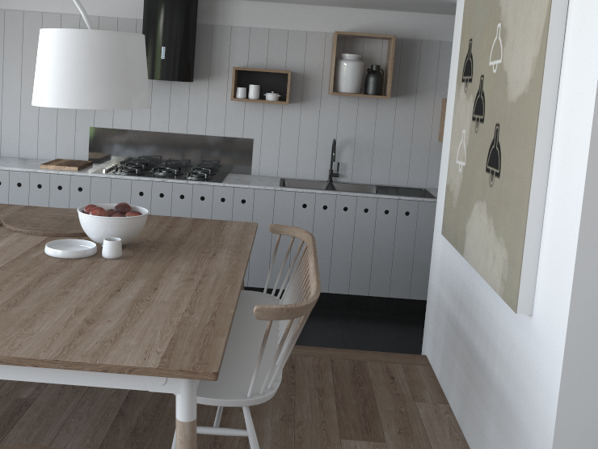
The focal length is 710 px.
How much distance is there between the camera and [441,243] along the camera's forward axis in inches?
160

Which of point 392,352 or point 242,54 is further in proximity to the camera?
point 242,54

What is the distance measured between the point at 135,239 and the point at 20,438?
0.97m

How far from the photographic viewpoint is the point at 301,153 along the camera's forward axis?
229 inches

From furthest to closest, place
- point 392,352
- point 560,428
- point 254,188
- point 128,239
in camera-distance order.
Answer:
point 254,188, point 392,352, point 128,239, point 560,428

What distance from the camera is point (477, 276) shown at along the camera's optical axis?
3302 millimetres

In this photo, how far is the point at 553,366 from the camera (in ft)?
7.69

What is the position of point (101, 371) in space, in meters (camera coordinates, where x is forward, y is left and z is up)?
(1.99, 0.54, -0.40)

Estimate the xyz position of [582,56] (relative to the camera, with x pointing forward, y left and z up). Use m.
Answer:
(2.22, -0.89, 0.53)

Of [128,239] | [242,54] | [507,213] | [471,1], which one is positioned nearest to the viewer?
[507,213]

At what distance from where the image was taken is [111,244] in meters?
2.99

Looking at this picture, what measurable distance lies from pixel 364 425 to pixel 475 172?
126 centimetres

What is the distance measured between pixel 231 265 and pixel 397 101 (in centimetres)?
310

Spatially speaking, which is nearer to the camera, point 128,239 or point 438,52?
point 128,239

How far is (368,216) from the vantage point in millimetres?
5338

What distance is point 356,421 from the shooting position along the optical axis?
11.3 ft

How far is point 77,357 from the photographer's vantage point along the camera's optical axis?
6.59 feet

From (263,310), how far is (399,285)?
3191 mm

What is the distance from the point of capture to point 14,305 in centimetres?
237

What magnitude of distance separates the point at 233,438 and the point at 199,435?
0.15 meters

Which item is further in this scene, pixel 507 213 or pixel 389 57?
pixel 389 57

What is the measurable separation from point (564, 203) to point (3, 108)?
4808mm

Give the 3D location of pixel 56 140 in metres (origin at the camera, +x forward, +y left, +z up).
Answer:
(5.78, 2.00, 0.69)
